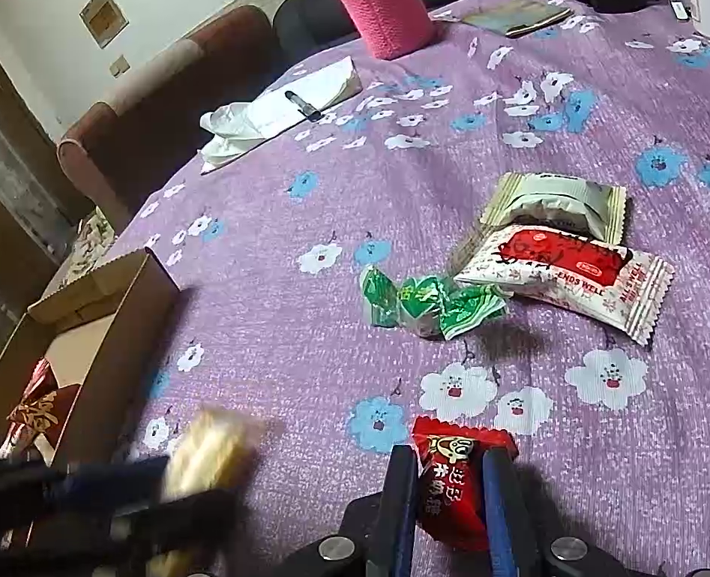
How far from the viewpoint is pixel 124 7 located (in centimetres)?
181.9

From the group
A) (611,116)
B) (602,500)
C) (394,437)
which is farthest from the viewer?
(611,116)

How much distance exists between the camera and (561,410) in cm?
12.1

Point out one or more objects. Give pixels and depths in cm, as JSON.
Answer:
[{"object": "small red candy packet", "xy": [455, 485], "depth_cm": 10.3}, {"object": "cake bar", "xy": [208, 448], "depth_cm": 15.6}, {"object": "pink knit-covered flask", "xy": [384, 5], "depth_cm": 41.8}, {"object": "notebook", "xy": [515, 18], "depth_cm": 39.1}, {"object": "pale green packet", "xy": [556, 204], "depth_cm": 15.5}, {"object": "pen", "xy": [303, 106], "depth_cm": 44.9}]

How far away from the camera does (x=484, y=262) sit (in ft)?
0.51

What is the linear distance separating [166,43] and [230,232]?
2202mm

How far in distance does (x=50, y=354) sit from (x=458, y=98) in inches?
15.66

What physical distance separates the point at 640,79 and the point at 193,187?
1.306ft

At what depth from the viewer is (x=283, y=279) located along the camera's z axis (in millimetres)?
241

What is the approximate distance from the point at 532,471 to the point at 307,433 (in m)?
0.08

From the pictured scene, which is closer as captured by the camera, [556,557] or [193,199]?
[556,557]

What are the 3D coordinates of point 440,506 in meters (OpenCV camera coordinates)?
(0.019, 0.053, 0.101)

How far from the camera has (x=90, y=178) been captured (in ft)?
3.94

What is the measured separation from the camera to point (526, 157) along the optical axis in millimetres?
210

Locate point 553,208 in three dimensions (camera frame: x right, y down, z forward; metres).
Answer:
(0.072, -0.031, 0.156)

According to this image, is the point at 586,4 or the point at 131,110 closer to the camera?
the point at 586,4

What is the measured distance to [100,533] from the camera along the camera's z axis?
0.11 metres

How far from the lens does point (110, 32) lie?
1963mm
